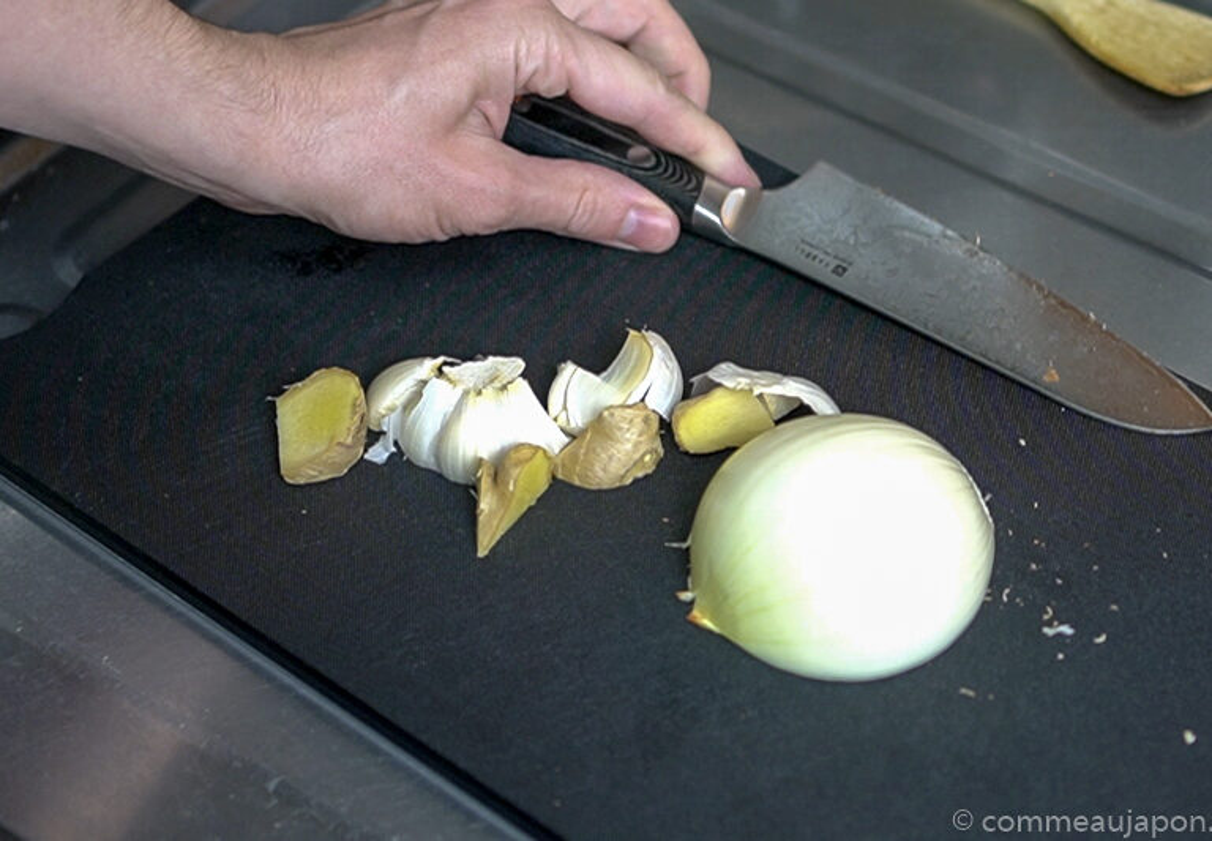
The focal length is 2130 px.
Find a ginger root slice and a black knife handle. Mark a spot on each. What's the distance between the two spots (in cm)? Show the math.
Ginger root slice: at (321, 426), depth ≈ 64.9 cm
Black knife handle: at (603, 149), depth ≈ 69.4 cm
Offset in the image plane ≈ 12.5 cm
Depth offset = 69.4 - 64.9 = 4.5 cm
Distance = √(offset in the image plane² + depth offset²) = √(12.5² + 4.5²) = 13.3 cm
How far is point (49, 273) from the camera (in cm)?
73.0
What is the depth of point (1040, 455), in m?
0.658
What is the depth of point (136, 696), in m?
0.613
